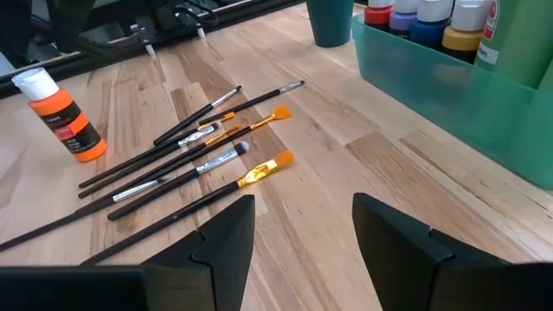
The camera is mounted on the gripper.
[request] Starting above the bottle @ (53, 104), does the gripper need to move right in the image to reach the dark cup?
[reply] Yes
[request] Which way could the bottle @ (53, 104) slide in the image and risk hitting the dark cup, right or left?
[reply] Right
